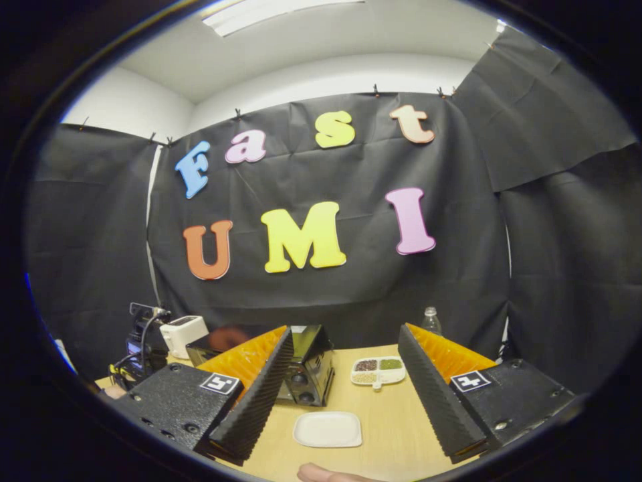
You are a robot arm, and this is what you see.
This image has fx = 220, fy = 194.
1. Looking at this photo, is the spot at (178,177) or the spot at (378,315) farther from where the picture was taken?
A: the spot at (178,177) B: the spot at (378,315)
A
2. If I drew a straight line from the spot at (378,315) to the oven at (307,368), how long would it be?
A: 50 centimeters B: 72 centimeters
A
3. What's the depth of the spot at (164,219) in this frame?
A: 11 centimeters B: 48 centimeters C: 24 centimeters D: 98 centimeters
D
